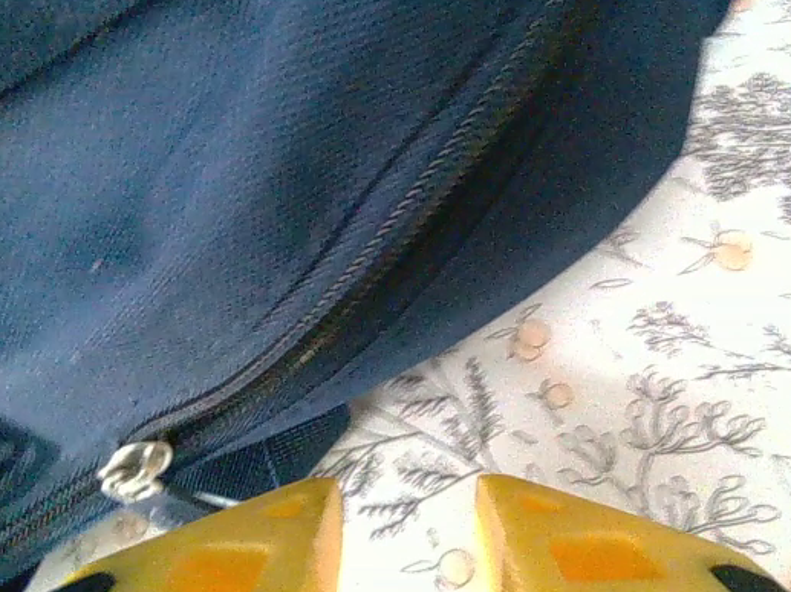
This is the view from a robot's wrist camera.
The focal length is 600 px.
Input: Find how much the backpack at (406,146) is above or below the end effector axis, per the wrist camera. Report lengths in m.
Output: You need 0.053m up.
Input: Could you tell me the side and height adjustment to line the gripper up with the black zipper at (199,426)? Report lengths in m.
Output: Just 0.036m left and 0.004m up.
Input: Work out how far the black zipper at (199,426) is from the camera's viewpoint. Report lengths in m.
Output: 0.103m, roughly.
Input: Robot, how far forward along the gripper's pointing direction is the backpack from your fingertips? Report lengths in m.
Output: The backpack: 0.014m.
